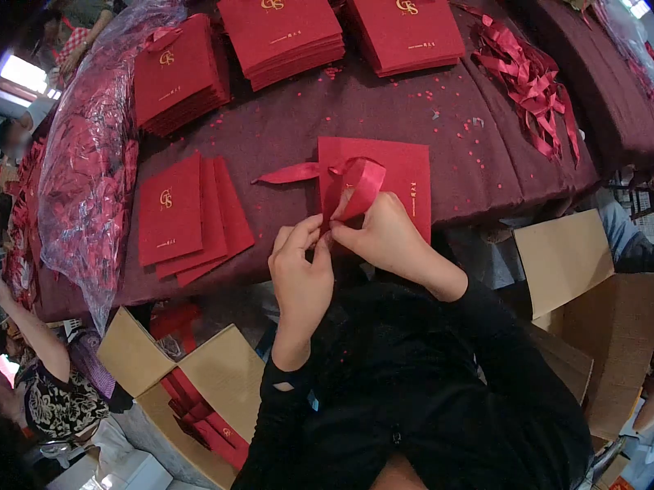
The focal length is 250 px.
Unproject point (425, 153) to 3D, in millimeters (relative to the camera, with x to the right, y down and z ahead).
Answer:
(123, -117, 287)

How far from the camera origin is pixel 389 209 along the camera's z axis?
0.743 ft

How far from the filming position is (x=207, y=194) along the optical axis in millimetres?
307

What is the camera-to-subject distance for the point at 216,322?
1.11 meters

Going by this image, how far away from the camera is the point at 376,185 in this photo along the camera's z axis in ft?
0.69

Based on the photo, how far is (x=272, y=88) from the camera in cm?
31.4

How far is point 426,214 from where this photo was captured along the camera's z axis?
28.7 centimetres

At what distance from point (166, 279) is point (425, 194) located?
37.8 cm

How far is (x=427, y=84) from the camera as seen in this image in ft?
0.94

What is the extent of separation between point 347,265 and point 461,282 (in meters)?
0.17

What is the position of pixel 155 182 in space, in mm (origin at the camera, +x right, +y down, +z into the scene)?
(-270, -97, 318)

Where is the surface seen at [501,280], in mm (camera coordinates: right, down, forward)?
(836, 171, 991)

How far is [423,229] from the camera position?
0.942 feet

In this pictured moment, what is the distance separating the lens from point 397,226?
226mm
